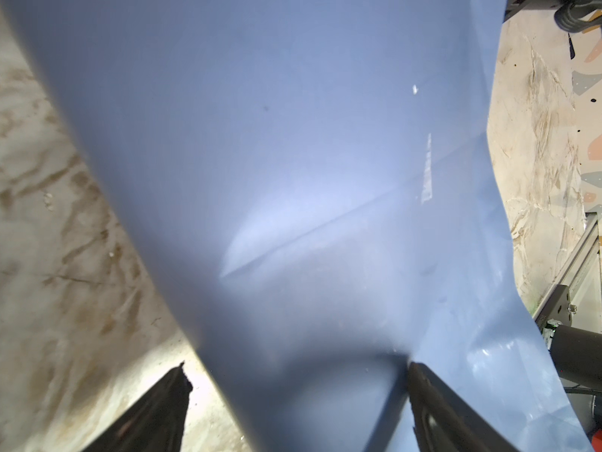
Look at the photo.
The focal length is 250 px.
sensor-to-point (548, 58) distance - 36 cm
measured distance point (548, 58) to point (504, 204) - 22 cm
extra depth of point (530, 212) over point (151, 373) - 22 cm
